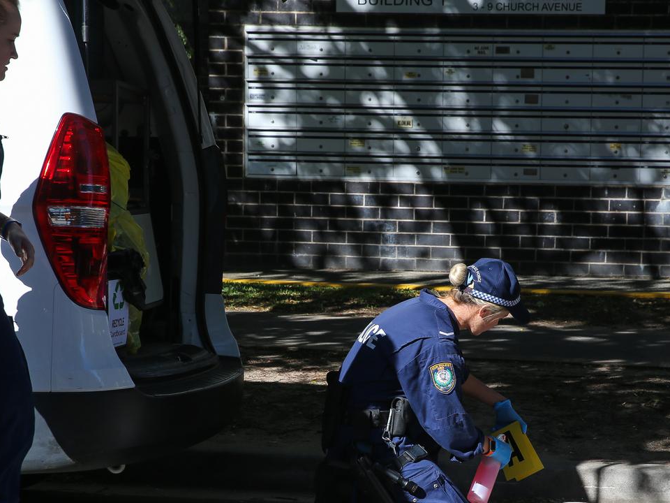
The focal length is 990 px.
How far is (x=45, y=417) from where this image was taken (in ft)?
10.2

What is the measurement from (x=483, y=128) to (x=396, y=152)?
3.12 feet

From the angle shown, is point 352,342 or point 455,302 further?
point 352,342

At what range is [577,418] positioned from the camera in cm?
542

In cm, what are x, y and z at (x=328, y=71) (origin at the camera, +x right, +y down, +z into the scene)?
(-7, -194, 1073)

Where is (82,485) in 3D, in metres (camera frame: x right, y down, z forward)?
(-1.17, 1.08, 4.58)

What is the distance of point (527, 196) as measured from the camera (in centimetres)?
1061

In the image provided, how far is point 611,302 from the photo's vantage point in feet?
30.1

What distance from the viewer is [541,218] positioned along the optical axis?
10.6 m

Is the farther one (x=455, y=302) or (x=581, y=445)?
(x=581, y=445)

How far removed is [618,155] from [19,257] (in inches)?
338

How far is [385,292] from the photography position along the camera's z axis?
30.9 feet

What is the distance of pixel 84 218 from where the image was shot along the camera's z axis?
10.2ft

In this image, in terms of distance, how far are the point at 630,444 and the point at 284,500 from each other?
179 cm

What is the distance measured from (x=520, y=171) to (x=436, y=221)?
3.37 feet

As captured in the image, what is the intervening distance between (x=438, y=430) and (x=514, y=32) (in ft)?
26.1

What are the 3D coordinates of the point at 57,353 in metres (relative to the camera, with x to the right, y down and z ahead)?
(-0.87, 0.32, 3.11)

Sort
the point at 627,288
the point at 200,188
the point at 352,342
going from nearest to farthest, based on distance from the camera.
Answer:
the point at 200,188 → the point at 352,342 → the point at 627,288

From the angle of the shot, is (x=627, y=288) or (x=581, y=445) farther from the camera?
(x=627, y=288)

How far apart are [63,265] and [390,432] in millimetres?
1206

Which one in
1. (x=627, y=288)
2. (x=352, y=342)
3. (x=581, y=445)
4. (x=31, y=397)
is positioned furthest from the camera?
(x=627, y=288)

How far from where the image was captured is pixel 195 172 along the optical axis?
421 centimetres

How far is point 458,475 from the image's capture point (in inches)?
178
